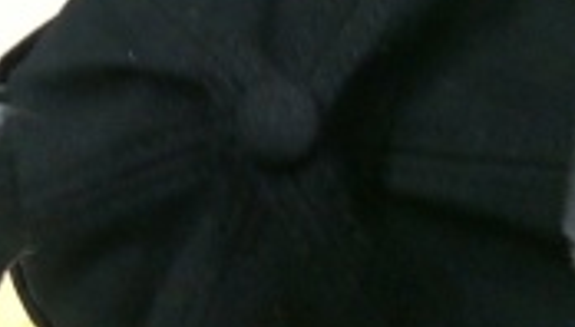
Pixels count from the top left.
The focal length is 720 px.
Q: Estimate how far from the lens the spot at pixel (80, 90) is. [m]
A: 0.168 meters.
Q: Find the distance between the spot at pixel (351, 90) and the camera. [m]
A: 0.156 meters.
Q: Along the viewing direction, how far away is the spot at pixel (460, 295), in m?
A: 0.163 meters.
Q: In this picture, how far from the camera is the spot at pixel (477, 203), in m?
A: 0.160 meters.
